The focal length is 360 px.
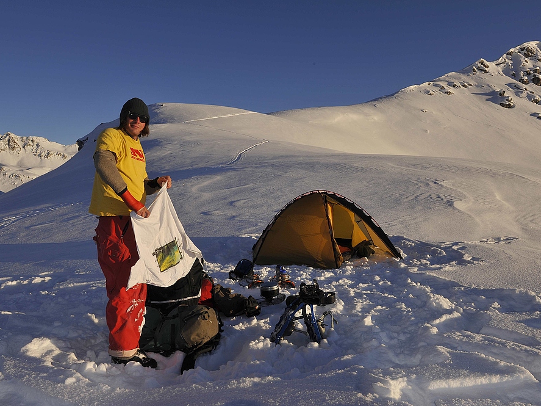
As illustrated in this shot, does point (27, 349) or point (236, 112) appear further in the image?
point (236, 112)

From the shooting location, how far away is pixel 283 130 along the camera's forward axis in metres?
28.4

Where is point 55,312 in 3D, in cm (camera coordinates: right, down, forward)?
(-229, 116, 381)

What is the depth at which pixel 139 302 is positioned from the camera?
3.04 metres

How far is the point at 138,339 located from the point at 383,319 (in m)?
2.30

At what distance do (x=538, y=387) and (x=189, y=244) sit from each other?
116 inches

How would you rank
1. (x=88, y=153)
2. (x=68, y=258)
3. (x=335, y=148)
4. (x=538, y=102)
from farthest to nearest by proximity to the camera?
(x=538, y=102) > (x=335, y=148) > (x=88, y=153) > (x=68, y=258)

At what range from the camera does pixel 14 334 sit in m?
3.05

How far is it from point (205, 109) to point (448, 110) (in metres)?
33.9

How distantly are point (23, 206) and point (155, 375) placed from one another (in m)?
11.7

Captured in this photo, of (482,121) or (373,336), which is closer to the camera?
(373,336)

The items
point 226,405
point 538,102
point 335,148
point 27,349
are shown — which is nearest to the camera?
point 226,405

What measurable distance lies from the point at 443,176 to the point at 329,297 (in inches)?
352

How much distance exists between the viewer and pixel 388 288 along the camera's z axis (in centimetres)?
462

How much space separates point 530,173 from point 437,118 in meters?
37.8

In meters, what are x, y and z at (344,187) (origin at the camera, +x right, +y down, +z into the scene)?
(2.01, -0.42, 9.93)

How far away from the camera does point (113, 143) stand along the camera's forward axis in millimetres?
2901

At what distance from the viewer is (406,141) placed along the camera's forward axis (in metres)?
39.7

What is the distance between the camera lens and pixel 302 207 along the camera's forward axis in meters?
6.05

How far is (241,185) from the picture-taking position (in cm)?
1058

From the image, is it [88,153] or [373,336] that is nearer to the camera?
[373,336]

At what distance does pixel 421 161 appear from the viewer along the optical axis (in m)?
13.3

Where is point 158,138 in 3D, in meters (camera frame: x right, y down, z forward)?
(-6.11, -3.54, 19.76)
